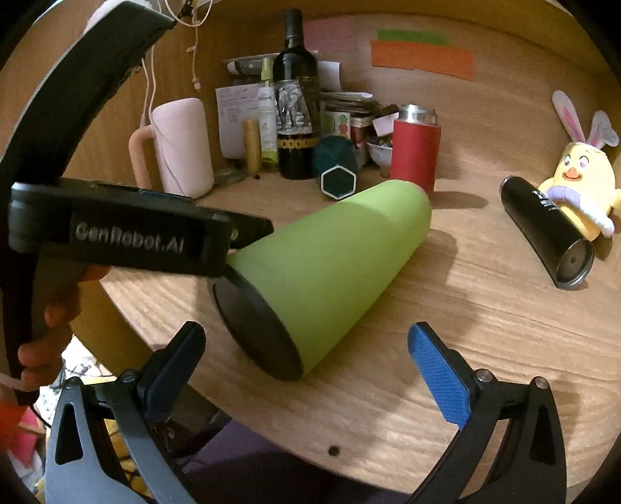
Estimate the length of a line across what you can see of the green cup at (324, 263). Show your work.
Real span ≈ 5.7 cm
Edges: (286, 226), (370, 306)
Apparent span = √((370 - 286)² + (306 - 226)²) = 116 px
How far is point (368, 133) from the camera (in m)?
0.376
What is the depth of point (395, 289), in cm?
16.4
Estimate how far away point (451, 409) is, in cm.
6.1
